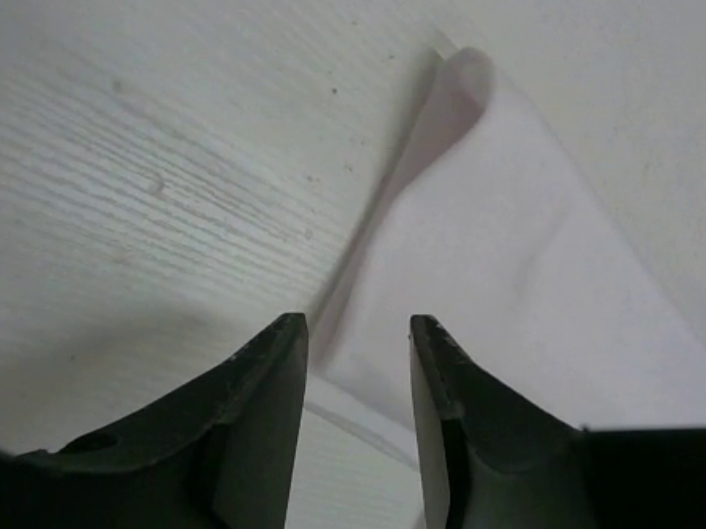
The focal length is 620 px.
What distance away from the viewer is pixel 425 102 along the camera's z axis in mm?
222

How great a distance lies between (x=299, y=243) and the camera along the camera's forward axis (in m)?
0.19

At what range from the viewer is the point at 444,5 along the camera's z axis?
0.739 feet

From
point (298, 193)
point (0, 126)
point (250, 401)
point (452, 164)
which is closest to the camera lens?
point (250, 401)

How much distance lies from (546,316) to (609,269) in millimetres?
63

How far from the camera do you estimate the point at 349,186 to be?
0.20m

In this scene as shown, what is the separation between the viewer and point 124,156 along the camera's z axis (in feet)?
0.50

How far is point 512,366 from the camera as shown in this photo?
26.5cm

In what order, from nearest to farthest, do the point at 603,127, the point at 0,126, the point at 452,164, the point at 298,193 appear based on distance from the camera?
the point at 0,126 < the point at 298,193 < the point at 452,164 < the point at 603,127

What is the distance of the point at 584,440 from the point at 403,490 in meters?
0.20

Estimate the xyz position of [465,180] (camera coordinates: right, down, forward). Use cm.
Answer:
(4.3, -3.3, 23.9)

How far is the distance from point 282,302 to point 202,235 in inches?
1.28

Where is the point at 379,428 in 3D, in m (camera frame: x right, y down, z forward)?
(0.009, 0.057, 0.215)

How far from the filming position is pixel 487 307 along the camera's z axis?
0.25 metres

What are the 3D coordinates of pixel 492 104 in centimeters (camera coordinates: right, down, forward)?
(5.5, -6.4, 24.4)

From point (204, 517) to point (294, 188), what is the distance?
126 mm

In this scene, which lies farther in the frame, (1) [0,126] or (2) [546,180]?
(2) [546,180]

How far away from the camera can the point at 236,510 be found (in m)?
0.09

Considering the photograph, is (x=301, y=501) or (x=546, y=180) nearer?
(x=301, y=501)

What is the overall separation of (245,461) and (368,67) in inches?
5.74

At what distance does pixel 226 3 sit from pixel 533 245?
166mm

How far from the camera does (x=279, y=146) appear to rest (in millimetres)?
182

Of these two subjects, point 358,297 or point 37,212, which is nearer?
point 37,212
